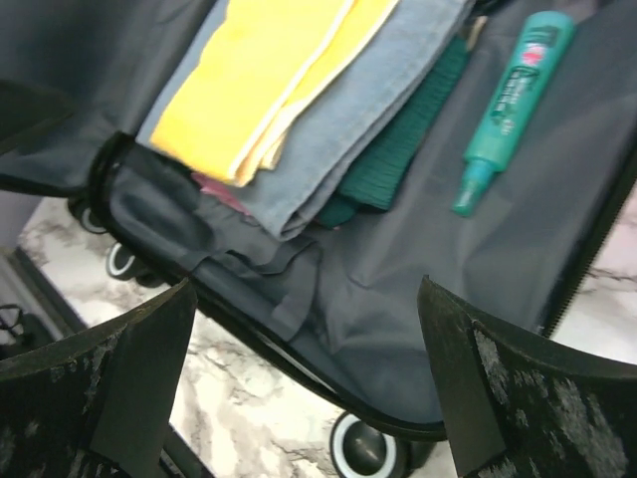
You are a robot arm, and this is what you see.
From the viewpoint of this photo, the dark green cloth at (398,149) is 32.6 cm away.
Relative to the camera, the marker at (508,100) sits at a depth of 30.7 cm.
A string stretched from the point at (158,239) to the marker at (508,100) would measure 31.3 cm.
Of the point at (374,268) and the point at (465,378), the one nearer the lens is the point at (465,378).
